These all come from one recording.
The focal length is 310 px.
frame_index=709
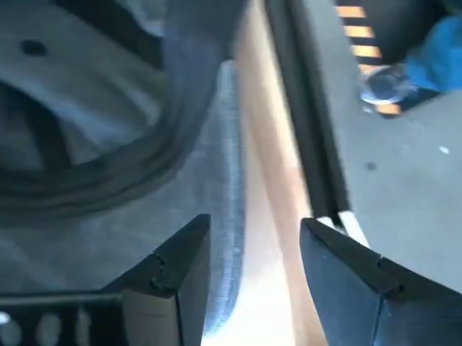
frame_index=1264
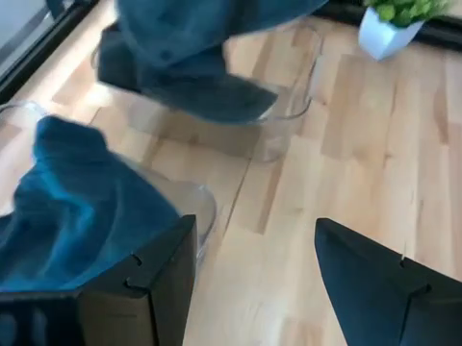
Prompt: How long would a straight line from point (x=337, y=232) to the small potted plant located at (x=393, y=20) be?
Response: The small potted plant located at (x=393, y=20) lies at a distance from point (x=337, y=232) of about 19.6 inches.

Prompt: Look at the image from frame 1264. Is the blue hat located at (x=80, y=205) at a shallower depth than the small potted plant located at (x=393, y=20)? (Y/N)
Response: Y

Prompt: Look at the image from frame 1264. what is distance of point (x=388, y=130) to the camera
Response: Point (x=388, y=130) has a depth from the camera of 18.5 inches.

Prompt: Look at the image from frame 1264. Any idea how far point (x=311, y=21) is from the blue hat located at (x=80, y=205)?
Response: Point (x=311, y=21) and the blue hat located at (x=80, y=205) sit about 21.0 inches from each other.

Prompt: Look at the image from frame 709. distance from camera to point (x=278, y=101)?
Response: Point (x=278, y=101) sits 7.1 inches from the camera.

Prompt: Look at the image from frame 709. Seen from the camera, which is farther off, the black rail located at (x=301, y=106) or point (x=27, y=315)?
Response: Of the black rail located at (x=301, y=106) and point (x=27, y=315), the camera is farther from the black rail located at (x=301, y=106).

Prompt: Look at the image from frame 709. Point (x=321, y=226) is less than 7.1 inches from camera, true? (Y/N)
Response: Y

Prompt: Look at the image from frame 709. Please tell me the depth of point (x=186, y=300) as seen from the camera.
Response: In camera coordinates, point (x=186, y=300) has a depth of 2.6 inches.

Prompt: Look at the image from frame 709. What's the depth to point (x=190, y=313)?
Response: The camera depth at point (x=190, y=313) is 2.8 inches.

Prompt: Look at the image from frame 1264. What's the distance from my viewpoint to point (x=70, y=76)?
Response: From the look of it, point (x=70, y=76) is 19.3 inches from the camera.

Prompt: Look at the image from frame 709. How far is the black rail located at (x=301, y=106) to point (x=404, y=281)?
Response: distance from the black rail located at (x=301, y=106) to point (x=404, y=281) is roughly 5.2 inches

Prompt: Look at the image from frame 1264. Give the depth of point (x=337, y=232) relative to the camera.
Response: From where the picture was taken, point (x=337, y=232) is about 3.6 inches away.

